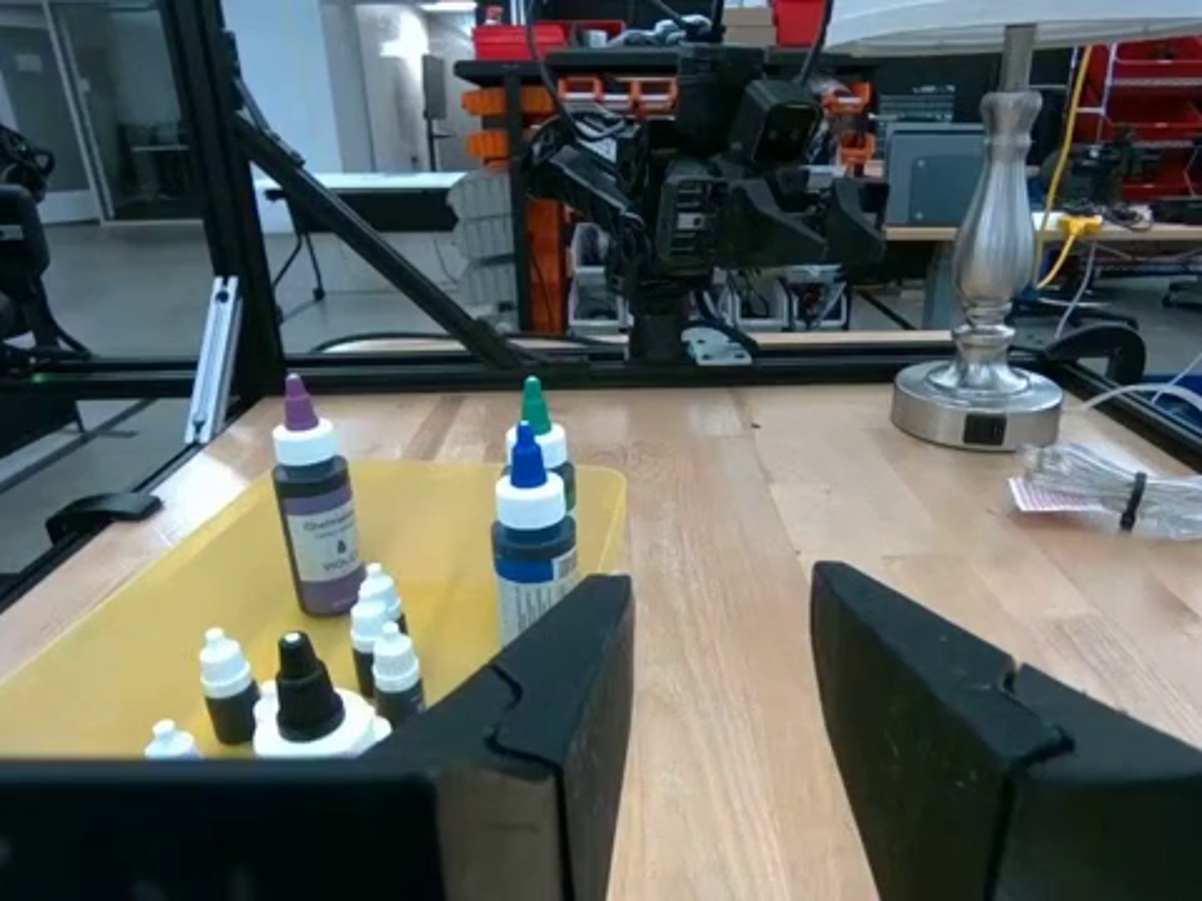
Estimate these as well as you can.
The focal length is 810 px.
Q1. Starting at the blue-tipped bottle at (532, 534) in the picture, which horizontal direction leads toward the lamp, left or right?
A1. right

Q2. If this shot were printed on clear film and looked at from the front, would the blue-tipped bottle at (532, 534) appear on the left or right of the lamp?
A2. left

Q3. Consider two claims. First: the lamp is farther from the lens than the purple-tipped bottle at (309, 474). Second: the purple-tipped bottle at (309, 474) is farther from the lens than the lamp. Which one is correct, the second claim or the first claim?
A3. the first claim

